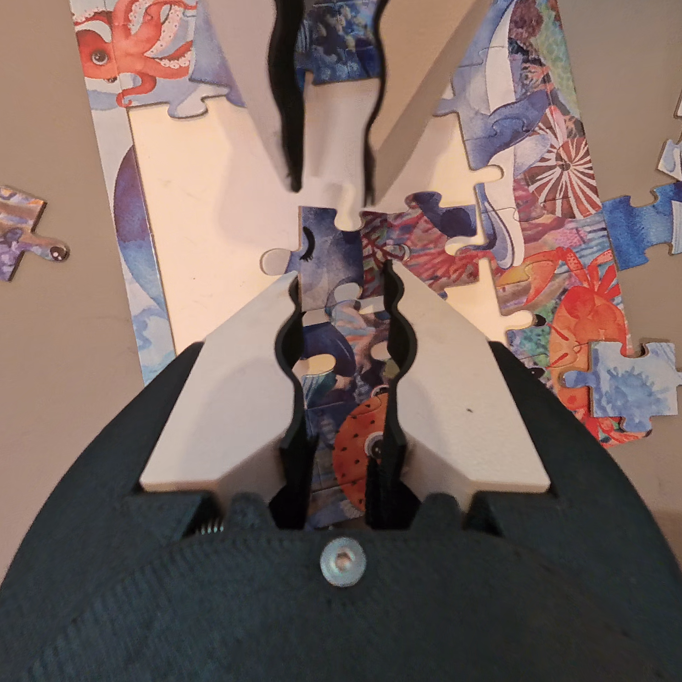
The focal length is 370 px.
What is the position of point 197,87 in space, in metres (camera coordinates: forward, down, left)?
(0.145, -0.107, 0.060)

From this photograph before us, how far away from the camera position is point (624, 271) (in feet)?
0.57

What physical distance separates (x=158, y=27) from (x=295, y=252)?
4.30 inches

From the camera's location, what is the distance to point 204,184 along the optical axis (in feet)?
0.49

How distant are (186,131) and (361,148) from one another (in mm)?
74

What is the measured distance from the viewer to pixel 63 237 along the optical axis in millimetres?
145

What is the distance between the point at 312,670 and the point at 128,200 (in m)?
0.16

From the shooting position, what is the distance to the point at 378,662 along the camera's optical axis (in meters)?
0.04

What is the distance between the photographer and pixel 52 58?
0.14 meters

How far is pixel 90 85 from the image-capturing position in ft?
0.46

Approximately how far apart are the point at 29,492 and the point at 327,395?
0.12m

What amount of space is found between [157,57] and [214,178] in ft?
0.18

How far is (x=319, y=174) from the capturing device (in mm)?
154

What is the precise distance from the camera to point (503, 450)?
0.228 ft

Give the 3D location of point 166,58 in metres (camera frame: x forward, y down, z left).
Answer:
(0.143, -0.118, 0.072)

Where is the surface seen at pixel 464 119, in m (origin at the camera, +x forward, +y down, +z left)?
(0.160, -0.103, -0.057)

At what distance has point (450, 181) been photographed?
0.527ft
